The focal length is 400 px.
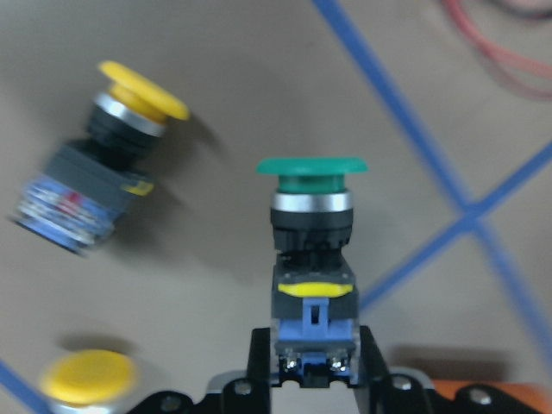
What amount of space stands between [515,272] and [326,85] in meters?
0.184

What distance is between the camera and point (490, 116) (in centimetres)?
24.8

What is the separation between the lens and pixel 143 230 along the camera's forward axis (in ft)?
0.778

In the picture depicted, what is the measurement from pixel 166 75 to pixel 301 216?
0.419ft

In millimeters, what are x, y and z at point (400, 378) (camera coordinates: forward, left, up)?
(114, -35, -48)

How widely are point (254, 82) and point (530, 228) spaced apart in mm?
206

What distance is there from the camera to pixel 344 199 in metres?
0.147

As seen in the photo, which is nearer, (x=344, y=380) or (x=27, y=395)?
(x=344, y=380)

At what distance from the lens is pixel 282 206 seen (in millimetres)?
148

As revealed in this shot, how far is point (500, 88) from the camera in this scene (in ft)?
0.798

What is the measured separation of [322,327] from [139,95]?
0.447ft

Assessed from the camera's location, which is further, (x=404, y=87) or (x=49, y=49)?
(x=404, y=87)

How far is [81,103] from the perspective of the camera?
215mm

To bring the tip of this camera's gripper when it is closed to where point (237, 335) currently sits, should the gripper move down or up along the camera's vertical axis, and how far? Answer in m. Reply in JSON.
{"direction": "down", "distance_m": 0.028}

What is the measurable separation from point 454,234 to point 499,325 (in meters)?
0.082

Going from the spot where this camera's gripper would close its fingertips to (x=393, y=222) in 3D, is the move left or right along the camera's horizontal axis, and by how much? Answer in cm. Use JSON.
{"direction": "right", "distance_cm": 6.3}

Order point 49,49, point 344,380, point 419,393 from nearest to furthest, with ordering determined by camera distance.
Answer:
point 419,393 → point 344,380 → point 49,49

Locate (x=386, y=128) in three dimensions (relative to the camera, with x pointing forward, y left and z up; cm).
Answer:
(24.7, -6.7, 5.0)

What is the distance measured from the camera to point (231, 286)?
0.850 feet

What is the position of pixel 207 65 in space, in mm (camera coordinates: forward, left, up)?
(222, 39, 80)

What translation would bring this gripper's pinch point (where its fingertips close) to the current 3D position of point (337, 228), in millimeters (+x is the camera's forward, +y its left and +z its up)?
(-14, -9, 50)

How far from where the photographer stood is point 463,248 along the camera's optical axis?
27.0 cm

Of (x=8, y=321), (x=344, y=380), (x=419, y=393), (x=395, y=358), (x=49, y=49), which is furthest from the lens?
(x=395, y=358)

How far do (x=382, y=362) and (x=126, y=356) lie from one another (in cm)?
18.6

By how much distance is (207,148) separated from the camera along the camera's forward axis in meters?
0.233

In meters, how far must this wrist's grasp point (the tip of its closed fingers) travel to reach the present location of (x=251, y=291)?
0.107
